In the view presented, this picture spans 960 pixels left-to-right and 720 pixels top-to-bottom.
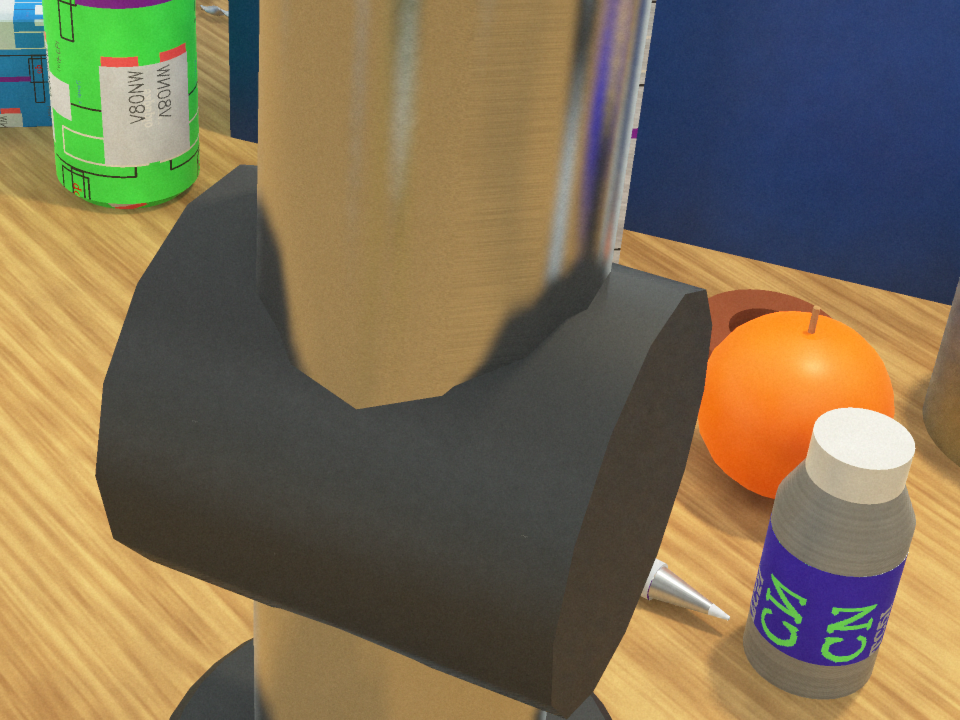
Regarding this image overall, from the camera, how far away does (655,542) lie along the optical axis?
15.49 inches

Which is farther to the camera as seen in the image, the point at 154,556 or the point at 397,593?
the point at 154,556

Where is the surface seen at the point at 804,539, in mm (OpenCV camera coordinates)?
(97, 54, 484)

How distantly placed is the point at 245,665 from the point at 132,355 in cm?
14.9

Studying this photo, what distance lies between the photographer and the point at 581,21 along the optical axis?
0.29 metres

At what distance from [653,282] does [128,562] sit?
0.27 m

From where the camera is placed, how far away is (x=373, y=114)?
29.0 cm

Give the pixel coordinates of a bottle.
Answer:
[833, 557]

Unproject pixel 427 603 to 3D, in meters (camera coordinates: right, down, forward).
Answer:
(-0.011, 0.049, 0.327)

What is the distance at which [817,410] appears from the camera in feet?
1.82

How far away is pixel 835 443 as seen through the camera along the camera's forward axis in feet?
1.57

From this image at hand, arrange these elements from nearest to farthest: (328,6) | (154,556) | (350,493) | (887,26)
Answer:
1. (328,6)
2. (350,493)
3. (154,556)
4. (887,26)

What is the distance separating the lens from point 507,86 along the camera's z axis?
0.29 meters

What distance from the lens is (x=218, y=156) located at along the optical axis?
77.8cm

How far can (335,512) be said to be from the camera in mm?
328

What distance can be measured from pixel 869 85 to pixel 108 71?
0.32 m

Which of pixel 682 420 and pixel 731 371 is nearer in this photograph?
pixel 682 420

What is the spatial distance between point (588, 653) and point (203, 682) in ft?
0.47
